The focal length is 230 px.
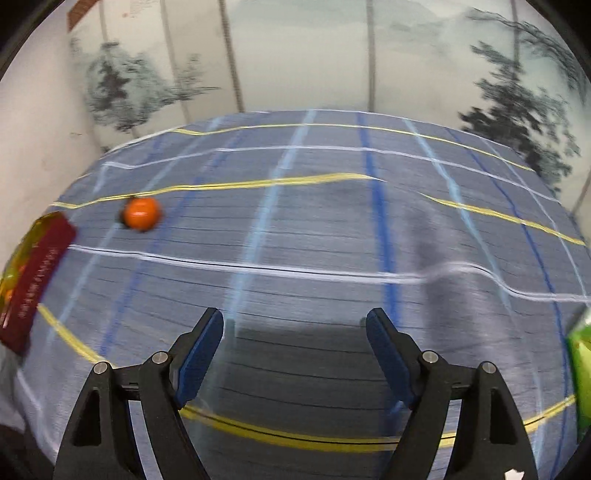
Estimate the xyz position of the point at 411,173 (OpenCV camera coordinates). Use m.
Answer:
(0.141, -0.093, 0.236)

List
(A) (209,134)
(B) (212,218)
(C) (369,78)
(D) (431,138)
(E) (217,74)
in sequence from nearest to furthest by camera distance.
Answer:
(B) (212,218), (D) (431,138), (A) (209,134), (C) (369,78), (E) (217,74)

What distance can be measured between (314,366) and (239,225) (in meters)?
0.14

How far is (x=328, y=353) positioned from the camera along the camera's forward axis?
0.12 metres

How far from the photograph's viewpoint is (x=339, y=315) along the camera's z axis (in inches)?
5.31

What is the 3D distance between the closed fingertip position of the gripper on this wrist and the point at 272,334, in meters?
0.02

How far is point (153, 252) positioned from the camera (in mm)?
188

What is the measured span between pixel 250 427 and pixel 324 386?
0.155 feet

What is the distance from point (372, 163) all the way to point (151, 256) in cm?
26.5

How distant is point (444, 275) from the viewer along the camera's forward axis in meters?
0.13

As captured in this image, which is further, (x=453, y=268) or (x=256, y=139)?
(x=256, y=139)

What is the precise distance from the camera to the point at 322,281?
153 mm

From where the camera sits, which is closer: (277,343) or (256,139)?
(277,343)

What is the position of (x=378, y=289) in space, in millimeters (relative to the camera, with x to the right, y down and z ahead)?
(56, 26, 143)

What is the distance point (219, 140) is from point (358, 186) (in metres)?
0.28

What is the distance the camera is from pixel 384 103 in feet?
2.02

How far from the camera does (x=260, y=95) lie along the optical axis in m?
0.70

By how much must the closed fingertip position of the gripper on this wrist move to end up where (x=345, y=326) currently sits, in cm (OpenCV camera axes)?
(3.0, 0.9, 0.0)

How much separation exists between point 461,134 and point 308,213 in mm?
445

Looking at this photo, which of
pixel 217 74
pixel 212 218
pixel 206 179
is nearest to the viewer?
pixel 212 218

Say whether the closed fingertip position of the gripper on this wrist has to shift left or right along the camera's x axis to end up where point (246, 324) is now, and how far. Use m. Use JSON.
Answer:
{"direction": "left", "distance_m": 0.031}

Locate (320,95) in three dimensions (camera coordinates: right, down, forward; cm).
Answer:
(9.2, -54.4, 66.2)

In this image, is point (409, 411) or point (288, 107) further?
point (288, 107)

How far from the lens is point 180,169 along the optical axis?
0.985 feet

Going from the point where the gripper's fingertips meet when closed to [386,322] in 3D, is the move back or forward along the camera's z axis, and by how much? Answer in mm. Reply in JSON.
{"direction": "back", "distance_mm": 34}

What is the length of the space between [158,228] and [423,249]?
24.7 cm

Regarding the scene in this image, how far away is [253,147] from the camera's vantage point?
0.32m
